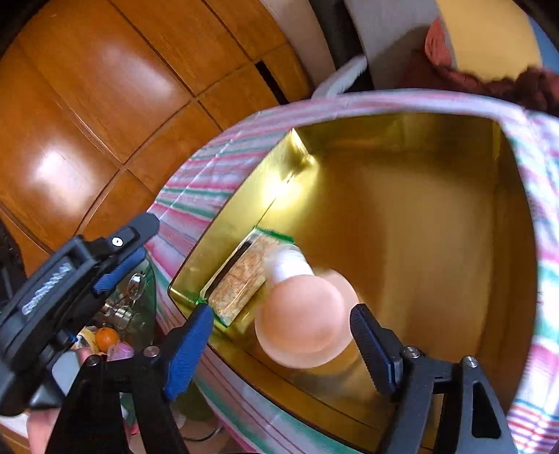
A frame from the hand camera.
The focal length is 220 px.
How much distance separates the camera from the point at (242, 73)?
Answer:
33.9 inches
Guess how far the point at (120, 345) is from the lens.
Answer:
10.3 inches
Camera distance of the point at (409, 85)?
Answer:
19.7 inches
